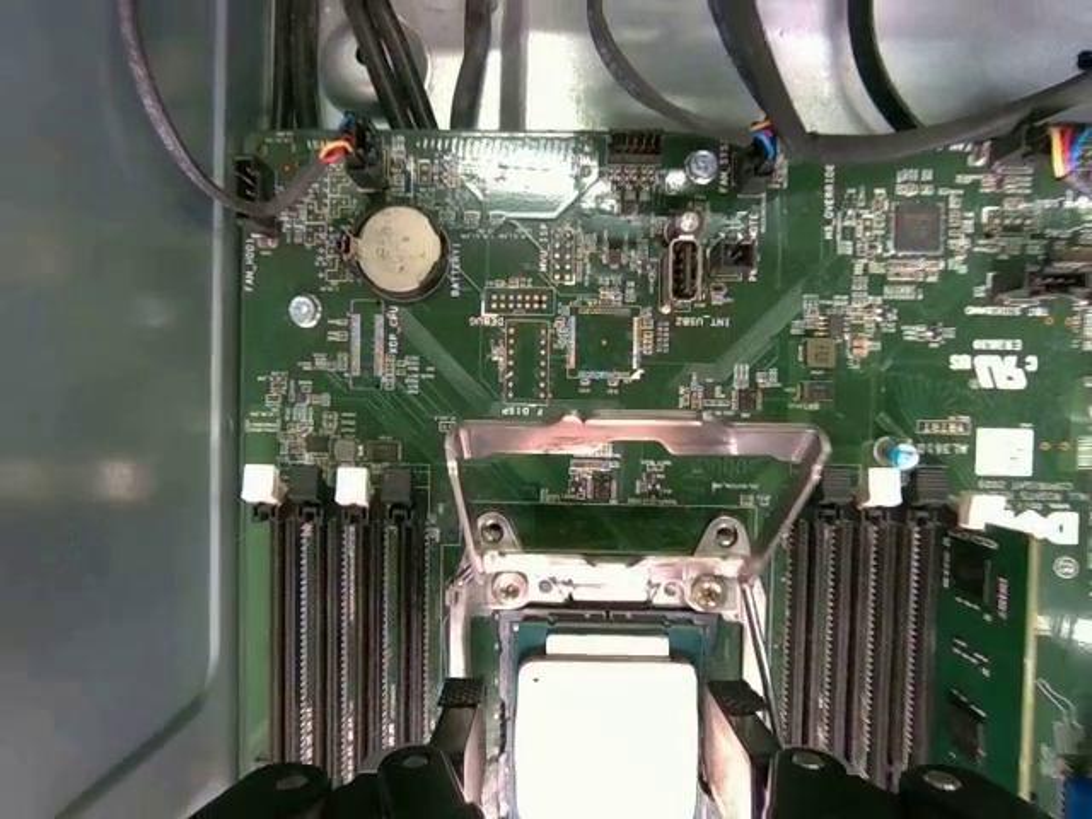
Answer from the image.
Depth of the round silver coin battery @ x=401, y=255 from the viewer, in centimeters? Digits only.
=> 15.6
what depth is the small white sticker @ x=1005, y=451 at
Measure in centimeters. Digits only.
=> 16.0
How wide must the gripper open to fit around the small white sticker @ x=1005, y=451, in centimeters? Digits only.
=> 1.3
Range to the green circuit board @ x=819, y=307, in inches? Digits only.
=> 6.3
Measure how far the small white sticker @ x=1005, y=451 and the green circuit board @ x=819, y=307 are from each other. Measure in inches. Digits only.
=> 2.2
